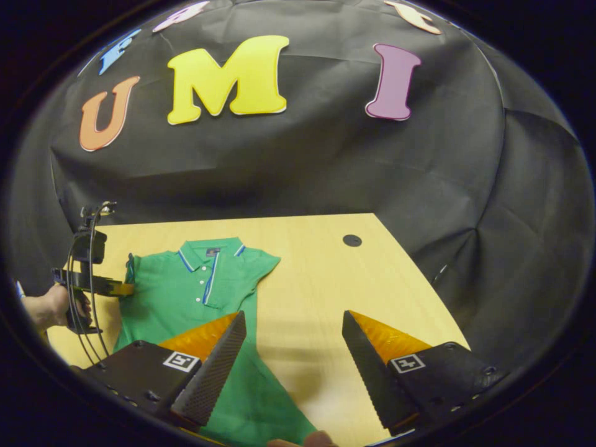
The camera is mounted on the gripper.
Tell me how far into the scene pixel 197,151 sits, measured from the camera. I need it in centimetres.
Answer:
Looks like 48.9 centimetres.
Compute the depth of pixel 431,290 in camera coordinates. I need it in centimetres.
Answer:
It's 35.6 centimetres away.
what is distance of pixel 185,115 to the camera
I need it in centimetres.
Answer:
I'd say 41.1 centimetres.
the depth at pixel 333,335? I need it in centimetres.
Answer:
Somewhere near 28.2 centimetres.
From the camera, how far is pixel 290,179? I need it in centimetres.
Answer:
Around 58.0 centimetres.
